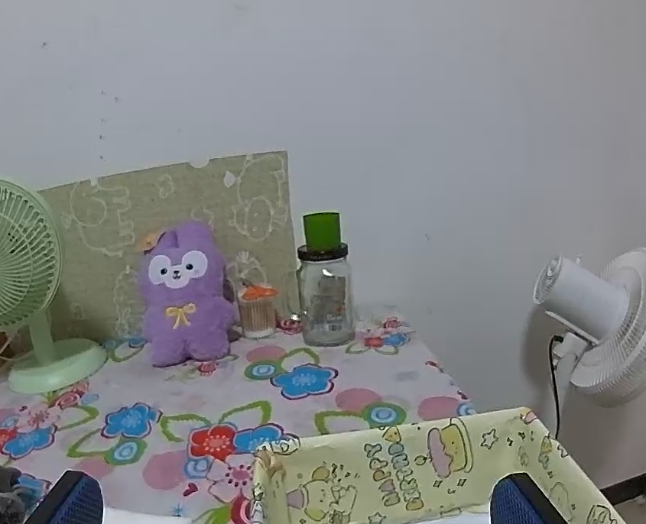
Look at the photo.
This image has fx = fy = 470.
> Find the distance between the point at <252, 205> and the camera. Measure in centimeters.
~77 cm
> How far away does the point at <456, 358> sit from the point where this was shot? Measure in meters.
~0.88 m
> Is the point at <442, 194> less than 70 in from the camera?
Yes
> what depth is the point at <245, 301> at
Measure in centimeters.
~70 cm
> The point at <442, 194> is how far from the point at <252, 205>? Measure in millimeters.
~325 mm
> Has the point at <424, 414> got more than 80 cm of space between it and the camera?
No
